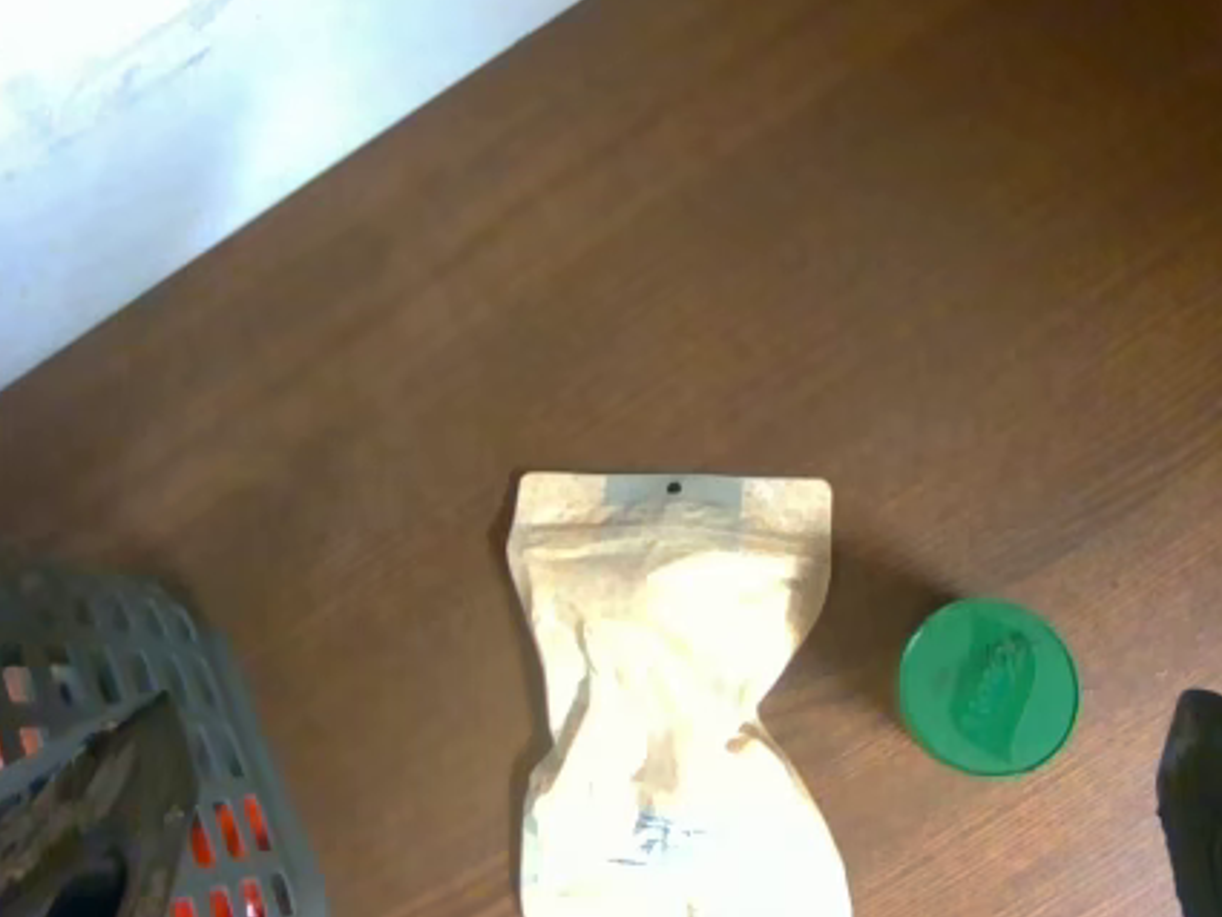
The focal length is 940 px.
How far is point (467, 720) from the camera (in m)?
0.462
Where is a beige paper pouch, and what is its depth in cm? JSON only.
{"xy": [665, 561], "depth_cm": 43.1}
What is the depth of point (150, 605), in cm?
44.4
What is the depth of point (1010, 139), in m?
0.498
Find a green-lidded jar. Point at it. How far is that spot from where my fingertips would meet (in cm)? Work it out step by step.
Where the fingertips would meet: at (682, 741), depth ≈ 9.5 cm
Green-lidded jar: at (990, 691), depth ≈ 34.7 cm
Forward = object depth - fingertip depth = 34.7 - 9.5 = 25.2 cm
Right of the fingertips ≈ 11.4 cm
Down from the fingertips ≈ 7.4 cm
Distance = √(forward² + right² + down²) = √(25.2² + 11.4² + 7.4²) = 28.6 cm
